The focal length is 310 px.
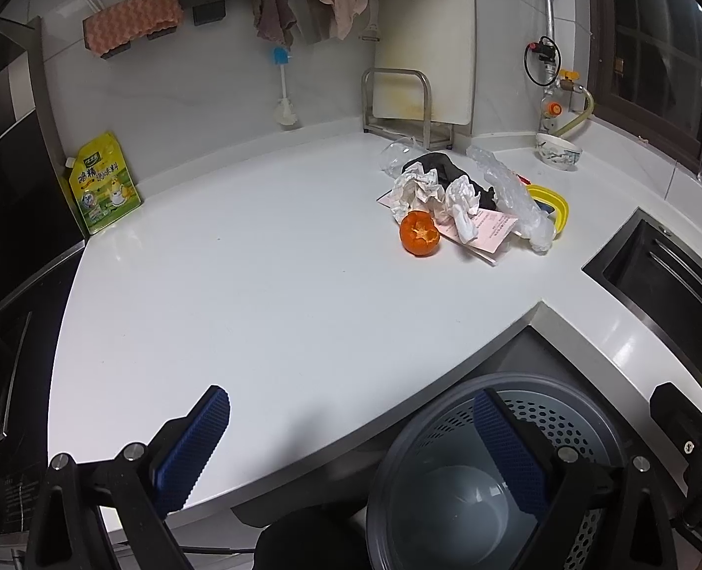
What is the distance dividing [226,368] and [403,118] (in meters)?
0.577

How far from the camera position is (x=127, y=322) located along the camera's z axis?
9.90 inches

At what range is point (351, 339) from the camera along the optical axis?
22.7cm

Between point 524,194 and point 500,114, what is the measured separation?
1.383ft

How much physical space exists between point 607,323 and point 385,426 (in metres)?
0.239

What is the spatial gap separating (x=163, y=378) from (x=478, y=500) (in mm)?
450

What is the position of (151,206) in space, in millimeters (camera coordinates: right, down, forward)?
(-375, -154, 473)

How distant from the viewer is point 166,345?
22.8 centimetres

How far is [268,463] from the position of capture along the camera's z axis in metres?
0.158

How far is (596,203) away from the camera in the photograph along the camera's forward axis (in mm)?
414

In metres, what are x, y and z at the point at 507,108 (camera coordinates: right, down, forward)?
(0.350, -0.406, 0.538)

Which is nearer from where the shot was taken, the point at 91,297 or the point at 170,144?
the point at 91,297

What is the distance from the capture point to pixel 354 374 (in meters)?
0.205

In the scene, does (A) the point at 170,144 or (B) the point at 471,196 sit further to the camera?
(A) the point at 170,144

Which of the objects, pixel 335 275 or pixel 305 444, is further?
pixel 335 275

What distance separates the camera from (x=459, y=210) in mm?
266

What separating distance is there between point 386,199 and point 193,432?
36.8 centimetres

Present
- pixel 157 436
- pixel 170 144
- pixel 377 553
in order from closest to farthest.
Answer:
pixel 157 436 < pixel 377 553 < pixel 170 144

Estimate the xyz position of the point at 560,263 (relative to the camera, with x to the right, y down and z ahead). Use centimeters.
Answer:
(23.8, -2.8, 28.6)

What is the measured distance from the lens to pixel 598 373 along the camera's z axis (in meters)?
0.203

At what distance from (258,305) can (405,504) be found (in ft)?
1.142

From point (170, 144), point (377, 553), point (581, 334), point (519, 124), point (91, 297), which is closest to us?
point (377, 553)

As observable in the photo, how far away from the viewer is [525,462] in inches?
2.56
